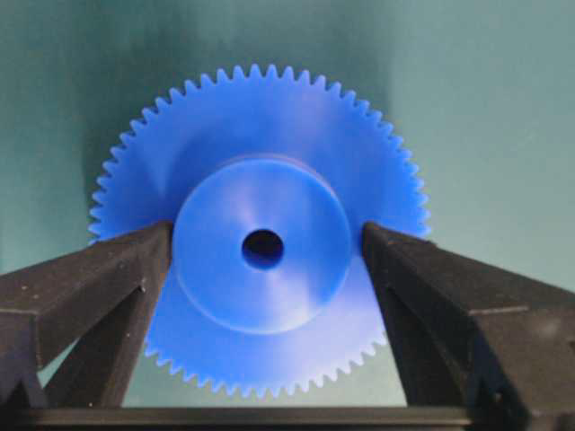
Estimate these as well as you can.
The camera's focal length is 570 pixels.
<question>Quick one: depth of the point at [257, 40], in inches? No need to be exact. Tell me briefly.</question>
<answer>The point at [257, 40] has a depth from the camera of 7 inches.</answer>
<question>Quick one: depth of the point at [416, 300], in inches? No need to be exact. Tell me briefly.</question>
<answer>The point at [416, 300] has a depth from the camera of 5 inches.</answer>
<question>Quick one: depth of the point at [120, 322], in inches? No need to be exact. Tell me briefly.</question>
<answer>The point at [120, 322] has a depth from the camera of 5 inches.</answer>
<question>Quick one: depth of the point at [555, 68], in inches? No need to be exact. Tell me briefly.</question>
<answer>The point at [555, 68] has a depth from the camera of 7 inches.</answer>
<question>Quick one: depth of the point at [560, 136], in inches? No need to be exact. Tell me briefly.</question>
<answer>The point at [560, 136] has a depth from the camera of 7 inches.</answer>
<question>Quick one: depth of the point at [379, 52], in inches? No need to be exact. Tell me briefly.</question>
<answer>The point at [379, 52] has a depth from the camera of 7 inches.</answer>
